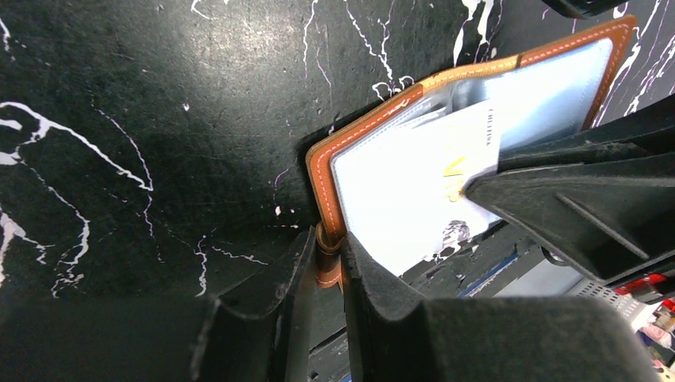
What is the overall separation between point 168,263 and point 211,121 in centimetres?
5.2

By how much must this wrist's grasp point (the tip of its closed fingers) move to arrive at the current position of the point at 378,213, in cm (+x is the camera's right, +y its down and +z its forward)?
(2.3, -0.9, 0.3)

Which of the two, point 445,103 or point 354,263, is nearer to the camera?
point 354,263

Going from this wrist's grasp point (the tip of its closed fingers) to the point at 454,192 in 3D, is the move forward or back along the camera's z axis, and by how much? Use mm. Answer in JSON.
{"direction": "forward", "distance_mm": 23}

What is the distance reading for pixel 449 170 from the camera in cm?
16.1

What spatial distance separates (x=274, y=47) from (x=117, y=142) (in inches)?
1.95

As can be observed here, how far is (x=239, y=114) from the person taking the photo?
103 millimetres

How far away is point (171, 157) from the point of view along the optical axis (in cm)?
9.8

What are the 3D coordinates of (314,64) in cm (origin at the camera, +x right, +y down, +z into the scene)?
(-0.5, -4.1, 10.9)

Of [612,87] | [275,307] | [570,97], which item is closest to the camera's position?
[275,307]

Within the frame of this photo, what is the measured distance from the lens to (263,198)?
4.93 inches

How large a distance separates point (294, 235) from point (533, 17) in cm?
15.0

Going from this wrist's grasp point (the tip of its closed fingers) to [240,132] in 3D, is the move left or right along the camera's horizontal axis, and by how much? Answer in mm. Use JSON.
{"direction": "left", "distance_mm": 26}

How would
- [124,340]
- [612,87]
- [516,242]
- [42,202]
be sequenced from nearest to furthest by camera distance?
[124,340] → [42,202] → [612,87] → [516,242]

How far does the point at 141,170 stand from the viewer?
0.313 ft

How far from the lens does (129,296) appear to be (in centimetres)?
11.4

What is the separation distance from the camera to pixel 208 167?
106mm

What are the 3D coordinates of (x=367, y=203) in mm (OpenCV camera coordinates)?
(15, 4, 145)

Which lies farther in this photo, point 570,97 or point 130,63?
point 570,97

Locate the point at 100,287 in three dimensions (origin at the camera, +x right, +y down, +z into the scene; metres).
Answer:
(-0.072, 0.029, 0.107)

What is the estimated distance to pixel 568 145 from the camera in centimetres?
15.9

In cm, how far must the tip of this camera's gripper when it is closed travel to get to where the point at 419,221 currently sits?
5.3

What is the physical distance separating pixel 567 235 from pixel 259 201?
146 mm

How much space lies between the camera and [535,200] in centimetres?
15.9

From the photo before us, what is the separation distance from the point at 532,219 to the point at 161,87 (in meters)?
0.166

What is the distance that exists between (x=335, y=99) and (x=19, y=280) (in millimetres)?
107
